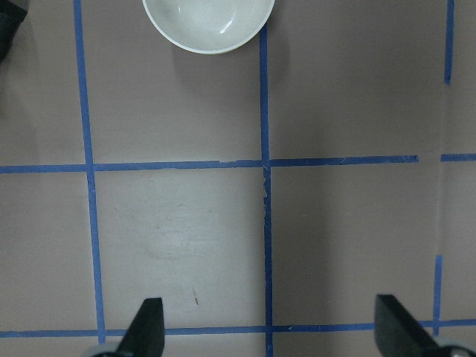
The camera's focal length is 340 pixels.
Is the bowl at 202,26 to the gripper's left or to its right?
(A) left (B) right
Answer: A
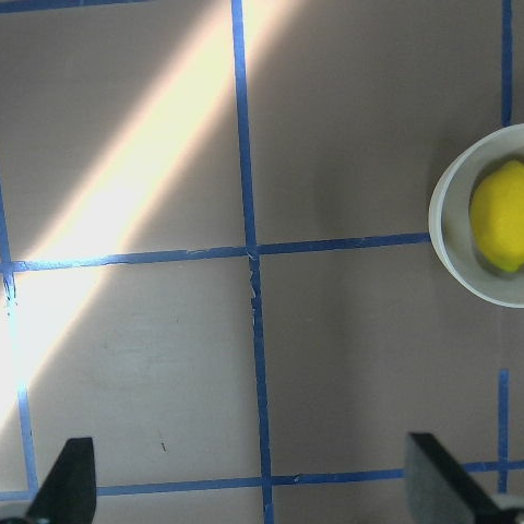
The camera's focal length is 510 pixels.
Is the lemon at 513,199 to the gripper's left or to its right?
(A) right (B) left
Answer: A
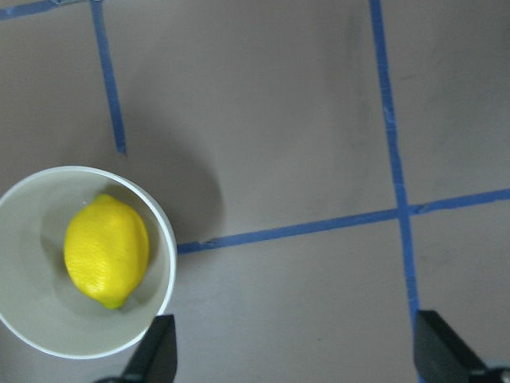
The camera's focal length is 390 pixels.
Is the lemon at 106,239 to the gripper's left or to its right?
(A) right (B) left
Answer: B
